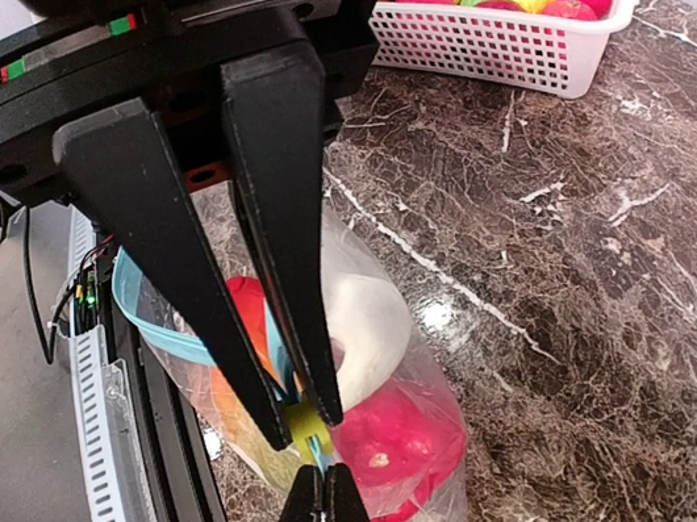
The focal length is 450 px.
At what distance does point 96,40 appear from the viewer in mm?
68

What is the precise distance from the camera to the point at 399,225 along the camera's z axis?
13.94 inches

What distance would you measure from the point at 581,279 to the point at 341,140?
0.257m

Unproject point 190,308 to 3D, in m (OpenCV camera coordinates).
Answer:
(-0.029, 0.009, 0.079)

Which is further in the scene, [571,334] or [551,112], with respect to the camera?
[551,112]

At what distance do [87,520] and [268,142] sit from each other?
0.373m

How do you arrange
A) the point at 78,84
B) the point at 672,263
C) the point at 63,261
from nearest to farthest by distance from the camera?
1. the point at 78,84
2. the point at 672,263
3. the point at 63,261

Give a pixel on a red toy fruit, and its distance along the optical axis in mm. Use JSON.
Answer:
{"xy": [408, 445], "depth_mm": 183}

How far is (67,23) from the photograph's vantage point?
2.66 inches

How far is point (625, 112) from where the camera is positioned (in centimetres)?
34.4

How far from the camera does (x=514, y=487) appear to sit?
23.1cm

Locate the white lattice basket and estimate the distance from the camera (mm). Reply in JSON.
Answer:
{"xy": [506, 50], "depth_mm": 342}

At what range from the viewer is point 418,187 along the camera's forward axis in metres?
0.369

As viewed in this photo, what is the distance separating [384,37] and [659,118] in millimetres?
274

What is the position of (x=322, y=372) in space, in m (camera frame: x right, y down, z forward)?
(-0.005, 0.023, 0.091)

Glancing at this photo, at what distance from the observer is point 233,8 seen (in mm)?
78

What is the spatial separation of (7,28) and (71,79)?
61.7 cm

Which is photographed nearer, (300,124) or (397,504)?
(300,124)

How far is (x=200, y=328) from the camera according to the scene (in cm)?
8.0
